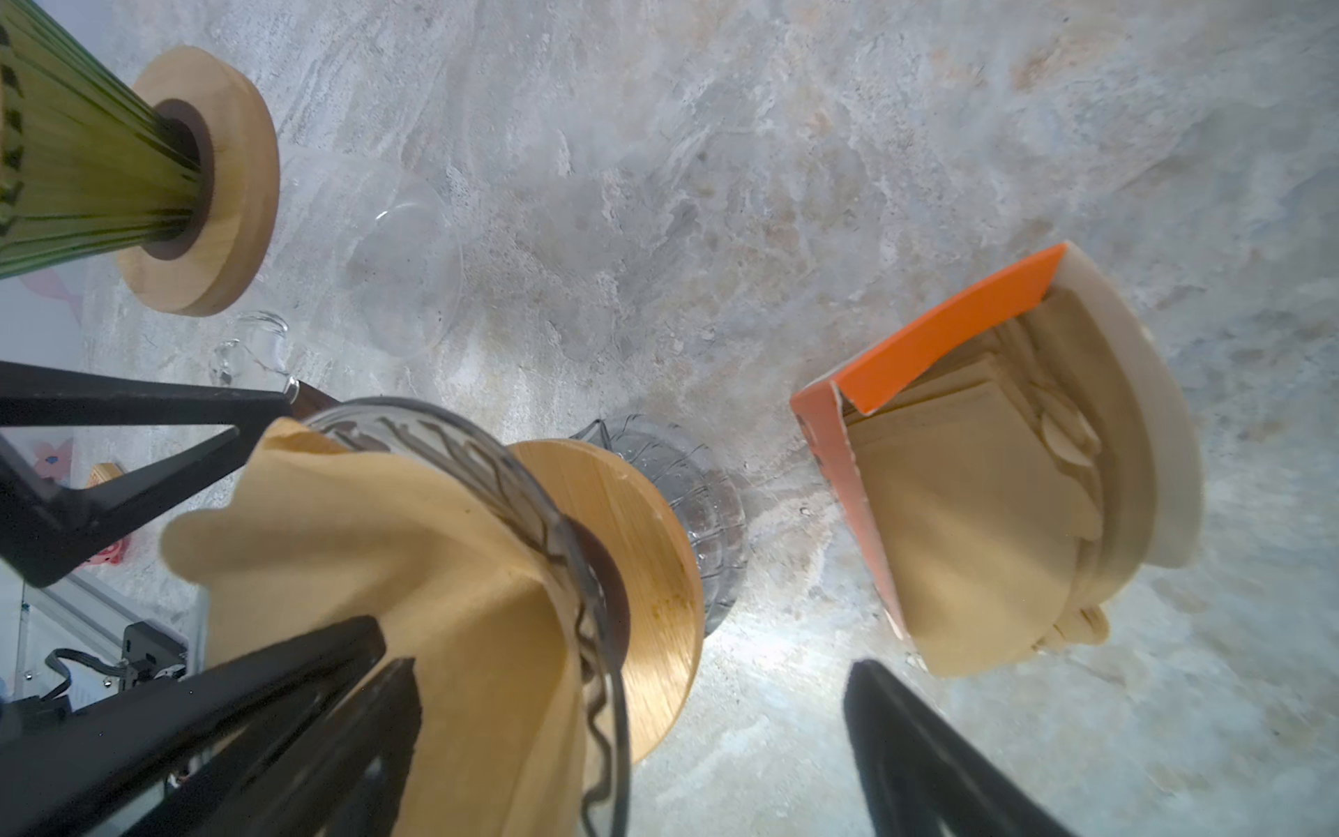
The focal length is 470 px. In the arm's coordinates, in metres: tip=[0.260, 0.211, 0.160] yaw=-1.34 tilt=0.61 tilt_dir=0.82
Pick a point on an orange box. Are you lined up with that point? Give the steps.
Orange box: at (862, 385)
Where the gripper would land if lowered straight down: (628, 686)
Gap right in the picture ≈ 0.046 m
Gap up in the picture ≈ 0.057 m
Picture right, in the arm's axes = (cos(yaw), sin(yaw)) = (cos(-1.34), sin(-1.34)) = (0.229, -0.973)
Picture up, in the arm's axes = (-sin(yaw), cos(yaw)) = (0.973, 0.229)
Move = gap right × picture right + gap up × picture up = 0.046 × (0.229, -0.973) + 0.057 × (0.973, 0.229) = (0.066, -0.032) m
Target = tip + move = (0.260, 0.211) + (0.066, -0.032) = (0.326, 0.179) m
Length of the move = √(0.066² + (-0.032)²) = 0.073 m
Lined up (within 0.02 m)? 0.073 ≥ 0.02, so no
